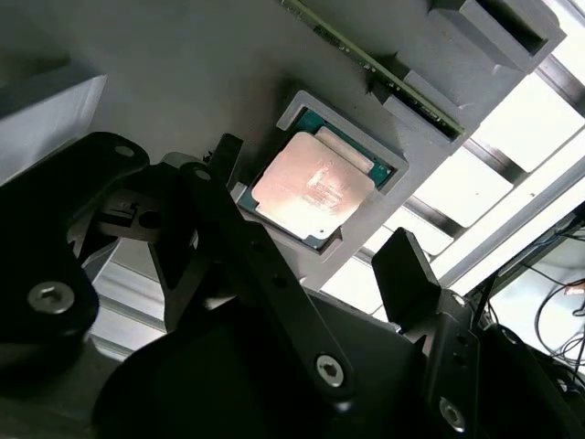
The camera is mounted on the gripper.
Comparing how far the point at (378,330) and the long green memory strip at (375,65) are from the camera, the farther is the long green memory strip at (375,65).
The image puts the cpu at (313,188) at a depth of 15.6 cm.
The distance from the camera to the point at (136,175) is 9.7 cm.
